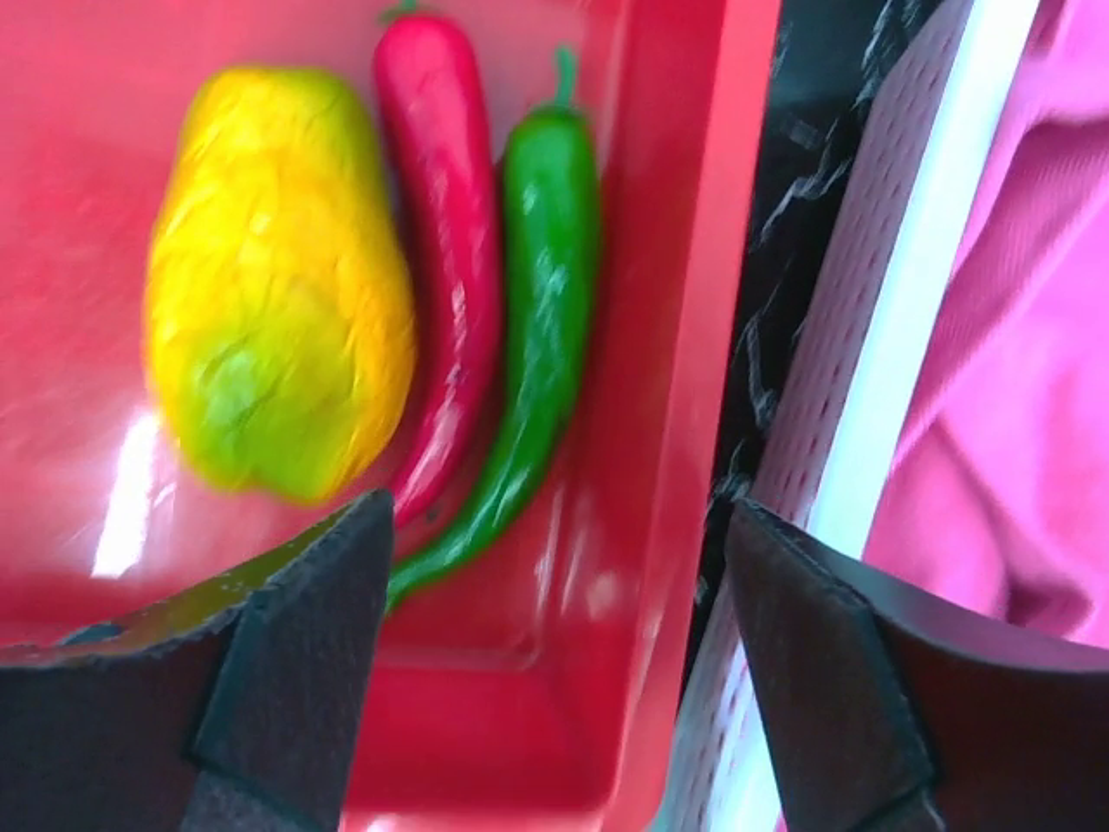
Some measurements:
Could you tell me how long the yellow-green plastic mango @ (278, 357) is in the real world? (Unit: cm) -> About 10.3cm, I think.
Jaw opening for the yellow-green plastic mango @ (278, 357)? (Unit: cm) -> Best guess: 5.8cm.
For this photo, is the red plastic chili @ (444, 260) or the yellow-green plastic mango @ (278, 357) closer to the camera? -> That's the yellow-green plastic mango.
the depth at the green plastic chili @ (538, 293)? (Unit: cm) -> It's 19.4cm away.
